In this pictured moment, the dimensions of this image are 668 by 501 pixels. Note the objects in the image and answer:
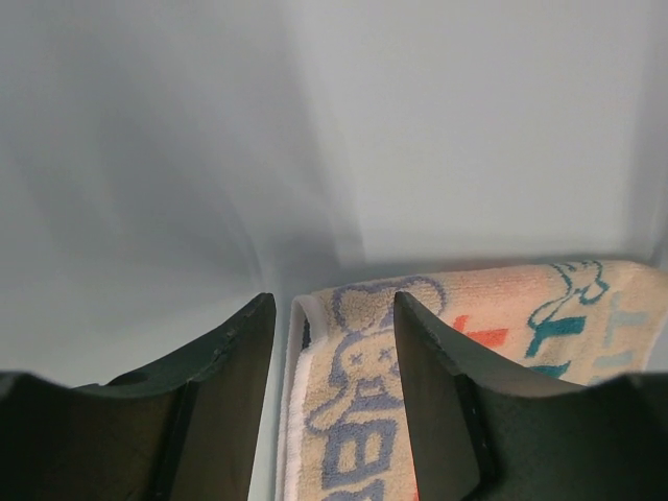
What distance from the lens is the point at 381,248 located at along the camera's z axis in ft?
0.578

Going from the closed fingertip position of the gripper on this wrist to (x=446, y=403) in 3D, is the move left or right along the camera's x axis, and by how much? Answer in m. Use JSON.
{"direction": "right", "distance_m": 0.024}

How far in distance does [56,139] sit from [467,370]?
0.125 meters

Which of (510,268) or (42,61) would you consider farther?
(510,268)

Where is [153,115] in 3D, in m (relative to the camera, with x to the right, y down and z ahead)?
(-0.056, -0.040, 0.127)

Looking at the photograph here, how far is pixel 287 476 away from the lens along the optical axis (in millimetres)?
188

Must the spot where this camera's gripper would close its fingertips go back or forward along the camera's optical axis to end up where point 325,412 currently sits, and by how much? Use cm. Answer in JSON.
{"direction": "forward", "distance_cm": 3.7}

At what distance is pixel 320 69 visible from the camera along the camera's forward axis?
14.3 cm

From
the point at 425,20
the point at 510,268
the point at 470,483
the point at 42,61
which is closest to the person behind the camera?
the point at 470,483

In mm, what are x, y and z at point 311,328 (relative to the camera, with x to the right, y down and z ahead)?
(-10, 33, 165)

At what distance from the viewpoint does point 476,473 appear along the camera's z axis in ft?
0.225

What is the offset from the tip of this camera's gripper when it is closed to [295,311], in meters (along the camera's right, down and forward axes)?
(-0.014, 0.008, 0.017)

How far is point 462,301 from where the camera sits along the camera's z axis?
193 millimetres

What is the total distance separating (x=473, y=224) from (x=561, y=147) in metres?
0.061

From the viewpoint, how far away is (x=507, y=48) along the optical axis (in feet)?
0.564

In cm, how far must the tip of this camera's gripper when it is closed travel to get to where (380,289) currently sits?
3.3

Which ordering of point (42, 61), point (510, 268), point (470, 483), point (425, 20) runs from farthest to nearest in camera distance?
point (510, 268)
point (425, 20)
point (42, 61)
point (470, 483)

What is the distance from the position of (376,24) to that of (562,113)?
10.7 cm

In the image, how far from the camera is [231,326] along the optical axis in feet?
0.359

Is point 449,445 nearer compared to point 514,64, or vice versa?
point 449,445

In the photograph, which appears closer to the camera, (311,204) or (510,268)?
(311,204)

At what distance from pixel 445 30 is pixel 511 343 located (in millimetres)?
160

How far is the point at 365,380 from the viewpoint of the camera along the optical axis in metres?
0.190

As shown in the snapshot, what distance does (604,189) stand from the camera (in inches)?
8.81

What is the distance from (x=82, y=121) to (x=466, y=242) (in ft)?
0.521

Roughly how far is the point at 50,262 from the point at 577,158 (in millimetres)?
233

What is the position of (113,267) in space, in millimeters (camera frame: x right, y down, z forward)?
(-73, 7, 135)
